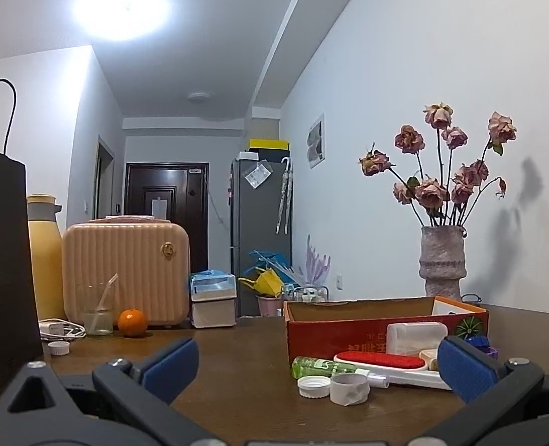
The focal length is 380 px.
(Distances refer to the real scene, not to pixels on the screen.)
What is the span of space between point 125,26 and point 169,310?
110.62 inches

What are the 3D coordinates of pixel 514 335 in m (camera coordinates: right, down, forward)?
(0.464, 0.216, 0.599)

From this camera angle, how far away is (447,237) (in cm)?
93.9

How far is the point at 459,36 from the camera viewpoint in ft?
3.74

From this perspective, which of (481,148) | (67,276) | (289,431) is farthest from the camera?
(481,148)

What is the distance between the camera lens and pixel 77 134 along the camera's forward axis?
287.1 centimetres

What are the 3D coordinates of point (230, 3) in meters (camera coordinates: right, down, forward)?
(-0.375, -1.652, 2.471)

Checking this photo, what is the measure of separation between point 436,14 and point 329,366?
4.769 ft

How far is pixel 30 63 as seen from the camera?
2.71m

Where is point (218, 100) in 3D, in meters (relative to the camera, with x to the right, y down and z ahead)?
(-0.703, -1.498, 4.398)

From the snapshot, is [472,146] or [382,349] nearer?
[382,349]

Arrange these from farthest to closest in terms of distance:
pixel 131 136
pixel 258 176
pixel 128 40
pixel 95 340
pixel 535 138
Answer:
pixel 131 136
pixel 258 176
pixel 128 40
pixel 535 138
pixel 95 340

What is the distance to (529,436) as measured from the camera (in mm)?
49

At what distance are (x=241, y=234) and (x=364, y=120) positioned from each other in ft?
6.01

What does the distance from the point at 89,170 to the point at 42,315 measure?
300.0 centimetres

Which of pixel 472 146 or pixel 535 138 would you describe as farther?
pixel 472 146

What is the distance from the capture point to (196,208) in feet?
17.04

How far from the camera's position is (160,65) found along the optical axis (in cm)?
342.5

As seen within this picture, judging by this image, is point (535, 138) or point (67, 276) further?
point (535, 138)

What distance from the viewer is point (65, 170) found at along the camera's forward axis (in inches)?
107.76

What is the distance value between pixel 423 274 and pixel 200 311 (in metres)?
0.61

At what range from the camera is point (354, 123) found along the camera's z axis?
2145 mm

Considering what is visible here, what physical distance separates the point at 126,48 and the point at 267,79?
1.43 metres
